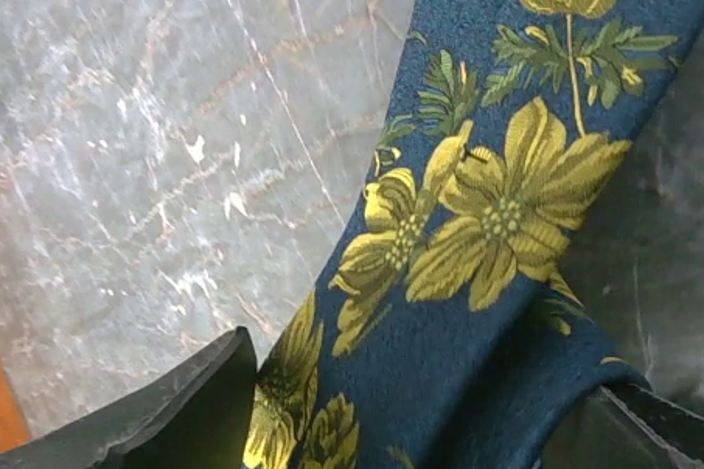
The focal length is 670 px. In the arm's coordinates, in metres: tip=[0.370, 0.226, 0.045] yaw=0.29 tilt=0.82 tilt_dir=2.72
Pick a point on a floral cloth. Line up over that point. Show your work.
Floral cloth: at (440, 354)
Spot straight below the gripper: (390, 343)
Error right in the picture ≈ 0.022 m
Error up in the picture ≈ 0.010 m
Picture right, in the arm's axes = (cos(yaw), sin(yaw)) = (cos(0.29), sin(0.29)) = (0.958, 0.286)
Picture up, in the arm's axes = (-sin(yaw), cos(yaw)) = (-0.286, 0.958)
Move = error right * picture right + error up * picture up = 0.022 * (0.958, 0.286) + 0.010 * (-0.286, 0.958) = (0.018, 0.016) m
Goal = tip + move = (0.370, 0.226) + (0.018, 0.016) = (0.388, 0.242) m
Length of the move = sqrt(0.018^2 + 0.016^2) = 0.024 m
Already lined up (within 0.02 m)? 0.024 >= 0.02, so no
